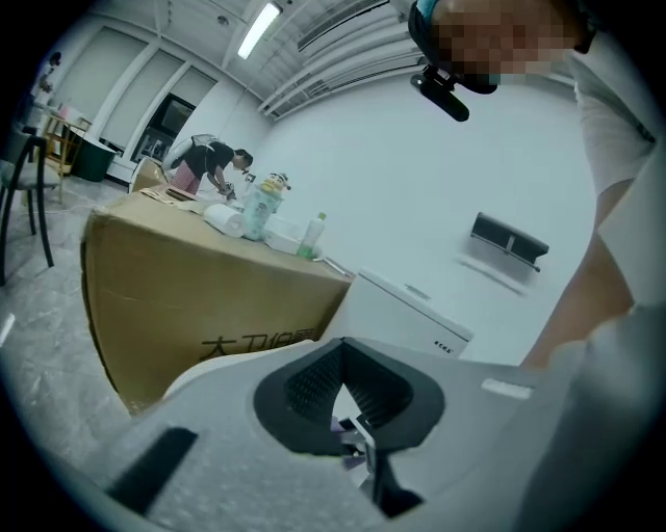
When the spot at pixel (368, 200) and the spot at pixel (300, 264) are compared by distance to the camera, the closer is the spot at pixel (300, 264).
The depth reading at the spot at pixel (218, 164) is 51.3 inches.
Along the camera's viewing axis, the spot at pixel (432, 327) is 13.2 inches out.
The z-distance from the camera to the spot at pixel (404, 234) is 27.1 inches.
